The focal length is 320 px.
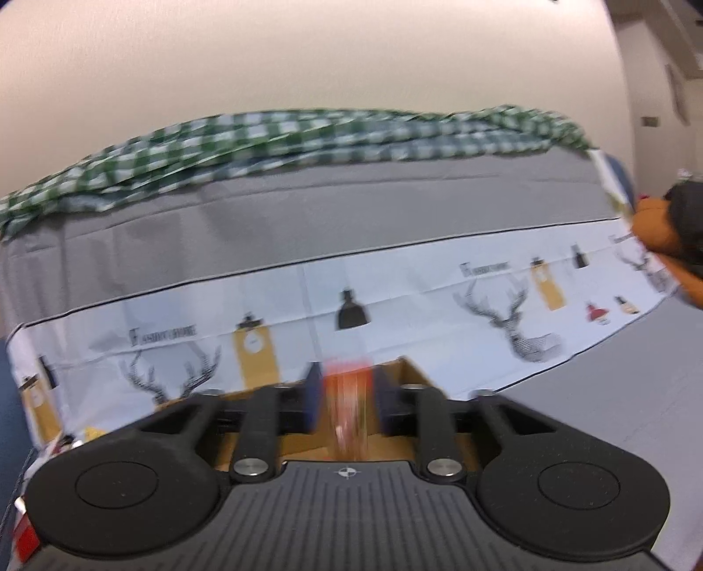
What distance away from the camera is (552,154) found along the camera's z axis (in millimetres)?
739

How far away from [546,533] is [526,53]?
1306mm

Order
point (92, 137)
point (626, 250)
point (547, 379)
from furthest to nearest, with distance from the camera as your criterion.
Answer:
point (626, 250) → point (92, 137) → point (547, 379)

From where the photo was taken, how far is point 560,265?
658 millimetres

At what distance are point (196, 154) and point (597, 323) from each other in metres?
0.865

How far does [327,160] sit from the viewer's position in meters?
0.548

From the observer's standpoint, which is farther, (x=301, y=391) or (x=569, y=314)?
(x=569, y=314)

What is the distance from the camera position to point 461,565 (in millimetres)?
33

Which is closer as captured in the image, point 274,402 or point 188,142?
point 274,402

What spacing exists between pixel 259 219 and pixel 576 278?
711 mm

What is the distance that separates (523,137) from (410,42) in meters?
0.394

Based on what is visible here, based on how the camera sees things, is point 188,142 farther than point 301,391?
Yes

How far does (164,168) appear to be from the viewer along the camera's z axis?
0.459 metres

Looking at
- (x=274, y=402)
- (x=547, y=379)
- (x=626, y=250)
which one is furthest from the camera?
(x=626, y=250)

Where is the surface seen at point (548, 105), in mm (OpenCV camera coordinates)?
(719, -670, 863)

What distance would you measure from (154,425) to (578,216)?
99.2 centimetres

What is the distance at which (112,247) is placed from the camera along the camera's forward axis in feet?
1.465

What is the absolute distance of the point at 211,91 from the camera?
0.590m

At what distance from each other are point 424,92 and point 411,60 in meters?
0.100

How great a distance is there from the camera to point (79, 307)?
426 millimetres

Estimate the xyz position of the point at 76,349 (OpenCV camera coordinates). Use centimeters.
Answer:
(-46.9, 9.6, 42.3)

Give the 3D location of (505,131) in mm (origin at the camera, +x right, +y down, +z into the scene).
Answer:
(399, -410, 685)

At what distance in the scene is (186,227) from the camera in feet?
1.590
